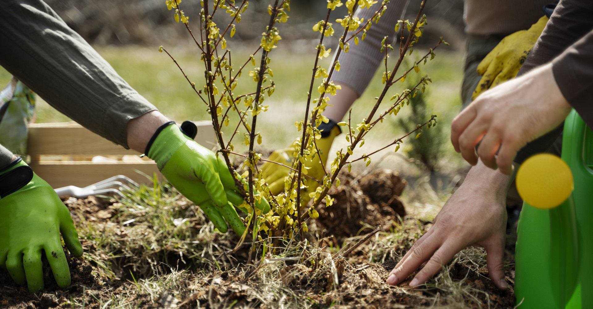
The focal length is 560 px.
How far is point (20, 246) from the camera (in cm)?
75.1
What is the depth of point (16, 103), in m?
1.094
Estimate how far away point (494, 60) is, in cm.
85.0
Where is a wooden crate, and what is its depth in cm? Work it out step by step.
Location: (83, 146)
Edges: (29, 154), (213, 146)
Size in pixels = sqrt((213 - 29)**2 + (154 - 146)**2) = 184 px
Actual size ~ 37.5 cm
Distance from the camera = focal length * actual size / size in pixels = 560 * 37.5 / 184 = 114.1 cm
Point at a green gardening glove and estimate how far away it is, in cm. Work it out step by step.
Location: (199, 176)
Edges: (156, 132), (244, 230)
Size in pixels = sqrt((244 - 156)**2 + (230 - 132)**2) = 132 px
Actual size ~ 19.3 cm
Distance from the camera = focal length * actual size / size in pixels = 560 * 19.3 / 132 = 81.9 cm
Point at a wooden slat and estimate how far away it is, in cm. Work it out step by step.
Location: (90, 140)
Edges: (29, 140), (215, 139)
Size in pixels = sqrt((215 - 29)**2 + (140 - 139)**2) = 186 px
Actual size ~ 37.9 cm
Distance from the camera = focal length * actual size / size in pixels = 560 * 37.9 / 186 = 114.1 cm
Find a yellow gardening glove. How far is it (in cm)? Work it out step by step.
Location: (507, 57)
Edges: (471, 99), (547, 16)
Size in pixels = sqrt((547 - 471)**2 + (99 - 16)**2) = 113 px
Actual size ~ 16.8 cm
Distance from the camera = focal length * actual size / size in pixels = 560 * 16.8 / 113 = 83.3 cm
